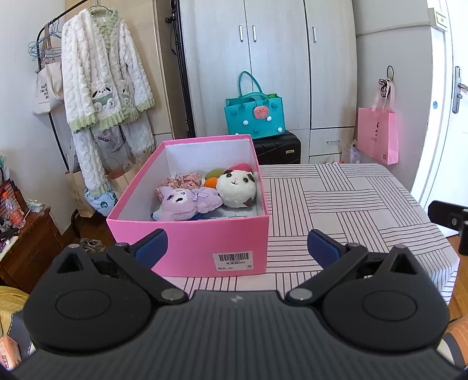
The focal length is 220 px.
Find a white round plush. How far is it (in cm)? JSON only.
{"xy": [237, 188], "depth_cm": 37.3}
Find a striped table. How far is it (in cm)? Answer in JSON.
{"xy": [345, 205], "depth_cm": 40.3}
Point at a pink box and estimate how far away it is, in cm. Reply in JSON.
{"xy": [187, 248], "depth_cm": 25.2}
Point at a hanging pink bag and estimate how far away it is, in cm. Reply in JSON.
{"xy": [379, 131], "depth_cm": 92.2}
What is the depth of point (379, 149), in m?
0.936
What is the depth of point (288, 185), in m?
0.484
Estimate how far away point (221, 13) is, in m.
0.913
